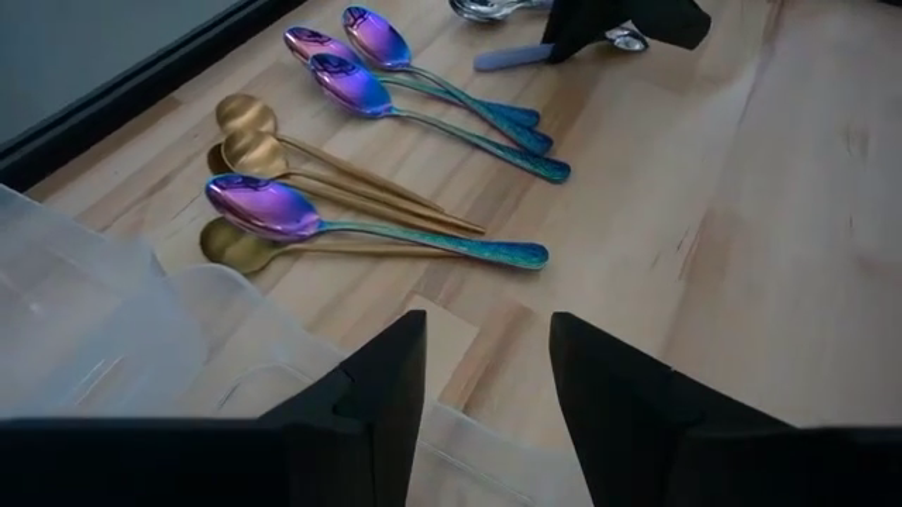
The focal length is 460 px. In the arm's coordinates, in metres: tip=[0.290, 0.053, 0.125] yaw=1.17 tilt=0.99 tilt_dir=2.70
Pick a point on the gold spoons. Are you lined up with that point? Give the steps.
Gold spoons: at (251, 123)
Spot straight below the gripper: (456, 464)
Offset right in the picture ~ -0.143 m
Offset up in the picture ~ 0.209 m
Picture right, in the arm's axes = (cos(yaw), sin(yaw)) = (cos(1.17), sin(1.17)) = (0.390, 0.921)
Picture up, in the arm's axes = (-sin(yaw), cos(yaw)) = (-0.921, 0.390)
Move = offset right * picture right + offset up * picture up = -0.143 * (0.390, 0.921) + 0.209 * (-0.921, 0.390) = (-0.248, -0.050) m
New position = tip + move = (0.290, 0.053) + (-0.248, -0.050) = (0.042, 0.003) m
Distance to move = sqrt((-0.248)**2 + (-0.050)**2) = 0.253 m
Lined up (within 0.02 m)? 0.253 >= 0.02, so no
